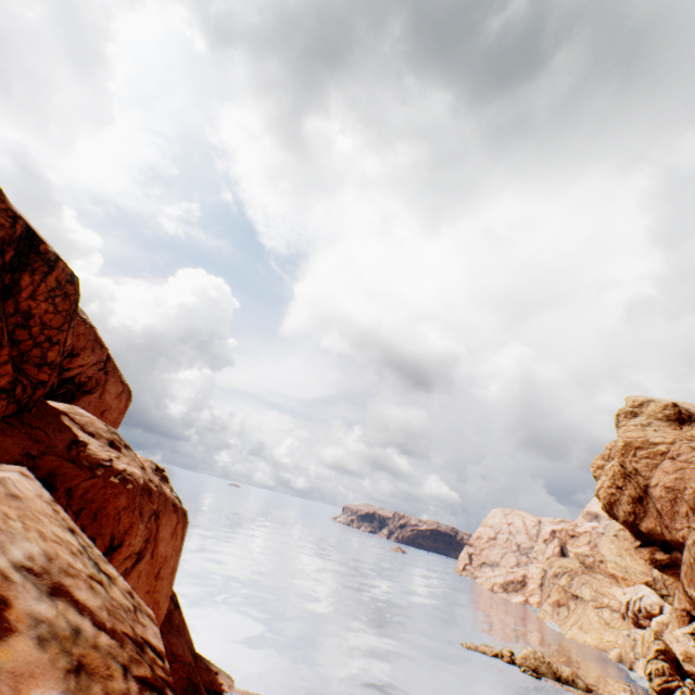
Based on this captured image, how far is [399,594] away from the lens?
77.2 metres

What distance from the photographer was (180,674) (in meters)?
20.8

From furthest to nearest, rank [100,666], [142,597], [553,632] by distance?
[553,632]
[142,597]
[100,666]

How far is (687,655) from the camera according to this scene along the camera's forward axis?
55312 mm

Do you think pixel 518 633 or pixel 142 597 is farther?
pixel 518 633

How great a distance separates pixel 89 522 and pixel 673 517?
2094 inches

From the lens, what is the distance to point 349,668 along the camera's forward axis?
3838 centimetres

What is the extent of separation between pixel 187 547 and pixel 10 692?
85.3 meters

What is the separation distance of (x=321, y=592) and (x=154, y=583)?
5543 cm

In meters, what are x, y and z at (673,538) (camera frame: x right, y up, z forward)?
(35.83, -20.93, 38.16)

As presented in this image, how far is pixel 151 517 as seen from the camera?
17422 mm

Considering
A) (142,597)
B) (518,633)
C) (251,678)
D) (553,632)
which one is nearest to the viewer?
(142,597)

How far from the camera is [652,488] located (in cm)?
4091

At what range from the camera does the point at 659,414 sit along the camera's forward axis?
52156 mm

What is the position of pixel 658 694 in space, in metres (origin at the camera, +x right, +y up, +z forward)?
(47.03, -52.45, 52.53)

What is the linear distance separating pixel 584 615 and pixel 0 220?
115 meters

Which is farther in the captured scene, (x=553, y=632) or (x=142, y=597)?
(x=553, y=632)

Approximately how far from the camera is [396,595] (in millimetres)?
75812

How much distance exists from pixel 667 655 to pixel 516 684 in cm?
3035

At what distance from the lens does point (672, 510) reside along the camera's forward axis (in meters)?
38.2

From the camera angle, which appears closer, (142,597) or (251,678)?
(142,597)

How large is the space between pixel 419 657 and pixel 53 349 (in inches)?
2221

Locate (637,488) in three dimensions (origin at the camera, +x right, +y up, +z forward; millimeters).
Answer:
(35867, -17364, 42906)
